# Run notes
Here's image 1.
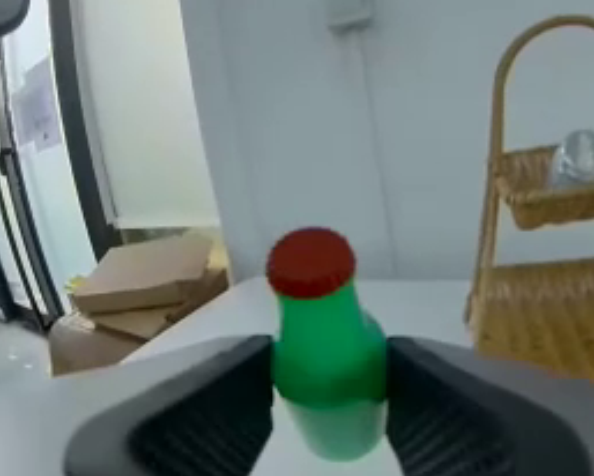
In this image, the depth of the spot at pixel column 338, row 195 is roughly 26.9 inches.
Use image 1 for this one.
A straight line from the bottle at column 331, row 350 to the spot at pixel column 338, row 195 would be 23.9 inches long.
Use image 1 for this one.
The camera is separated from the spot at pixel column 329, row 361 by 3.6 inches.
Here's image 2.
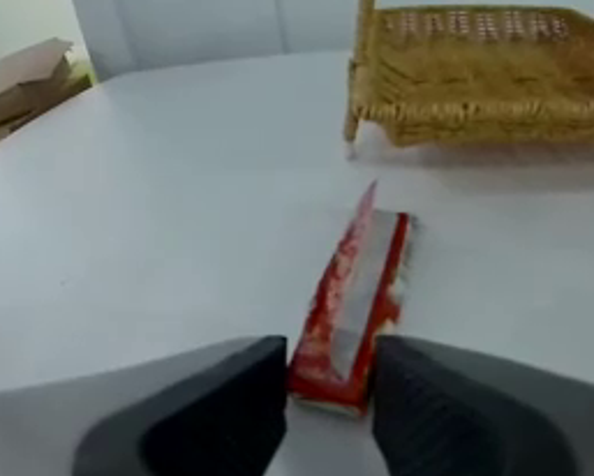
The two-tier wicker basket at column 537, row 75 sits 8.4 inches from the camera.
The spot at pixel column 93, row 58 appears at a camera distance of 22.0 inches.
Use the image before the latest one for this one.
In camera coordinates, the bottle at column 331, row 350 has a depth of 3.6 inches.
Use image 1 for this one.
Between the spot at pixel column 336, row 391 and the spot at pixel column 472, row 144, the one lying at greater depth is the spot at pixel column 472, row 144.
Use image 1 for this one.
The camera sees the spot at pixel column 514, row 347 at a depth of 13.4 inches.
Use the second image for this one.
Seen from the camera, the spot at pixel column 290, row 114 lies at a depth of 11.1 inches.
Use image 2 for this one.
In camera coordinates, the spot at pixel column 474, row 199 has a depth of 6.6 inches.
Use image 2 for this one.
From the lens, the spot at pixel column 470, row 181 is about 7.0 inches away.
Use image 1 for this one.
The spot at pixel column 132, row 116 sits 50.5 inches from the camera.
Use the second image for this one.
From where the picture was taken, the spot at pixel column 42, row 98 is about 18.5 inches away.
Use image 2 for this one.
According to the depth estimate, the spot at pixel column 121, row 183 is 9.7 inches from the camera.
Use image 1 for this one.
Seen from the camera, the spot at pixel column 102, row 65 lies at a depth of 50.0 inches.
